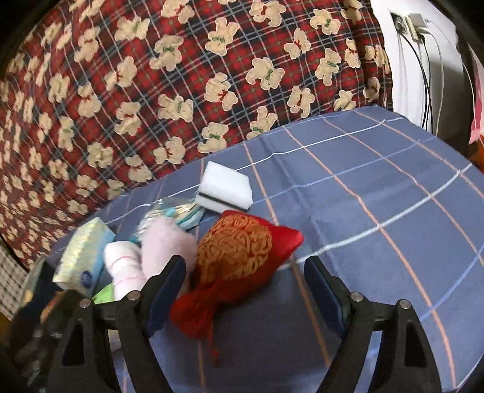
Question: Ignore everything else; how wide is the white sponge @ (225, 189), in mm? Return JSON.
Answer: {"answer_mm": 57}

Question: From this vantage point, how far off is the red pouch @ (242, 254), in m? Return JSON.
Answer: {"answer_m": 0.133}

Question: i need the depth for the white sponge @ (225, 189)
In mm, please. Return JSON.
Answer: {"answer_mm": 186}

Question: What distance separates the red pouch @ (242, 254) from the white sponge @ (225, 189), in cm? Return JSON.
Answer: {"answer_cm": 7.7}

